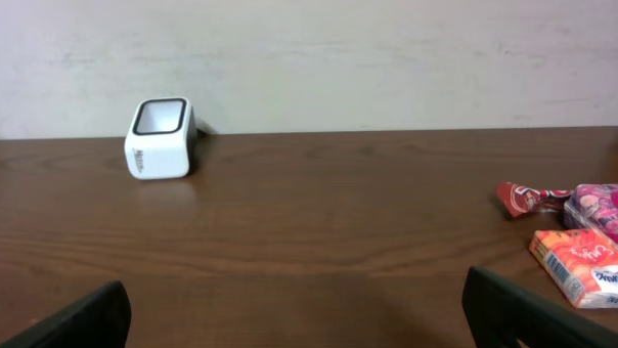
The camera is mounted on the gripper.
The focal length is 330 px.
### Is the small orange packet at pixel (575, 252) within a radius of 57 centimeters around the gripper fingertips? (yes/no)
Yes.

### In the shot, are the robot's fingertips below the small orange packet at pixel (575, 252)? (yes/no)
Yes.

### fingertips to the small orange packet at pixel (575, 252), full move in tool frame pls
Right by 25.4 centimeters, then down by 10.6 centimeters, then forward by 17.0 centimeters.

